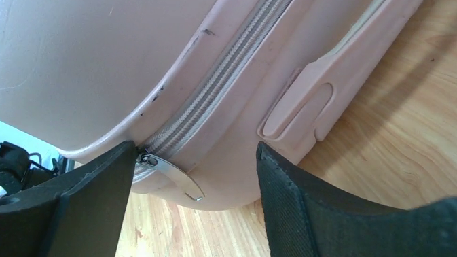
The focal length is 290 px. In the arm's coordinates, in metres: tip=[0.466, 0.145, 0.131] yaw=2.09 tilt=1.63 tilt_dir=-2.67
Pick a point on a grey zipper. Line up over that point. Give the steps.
Grey zipper: at (161, 145)
Going straight down, the gripper lands at: (192, 147)
Offset right in the image ≈ -0.008 m
Offset up in the image ≈ -0.004 m
Image right, in the arm's axes = (cos(yaw), sin(yaw)) = (cos(2.09), sin(2.09)) = (-0.496, 0.868)
Image up, in the arm's axes = (-sin(yaw), cos(yaw)) = (-0.868, -0.496)
Move = offset right × image right + offset up × image up = -0.008 × (-0.496, 0.868) + (-0.004) × (-0.868, -0.496) = (0.007, -0.005) m
Target = tip + move = (0.466, 0.145) + (0.007, -0.005) = (0.473, 0.140) m
Length of the move = √(0.007² + (-0.005)²) = 0.009 m
Lined up before the move (within 0.02 m)? 0.009 < 0.02, so yes
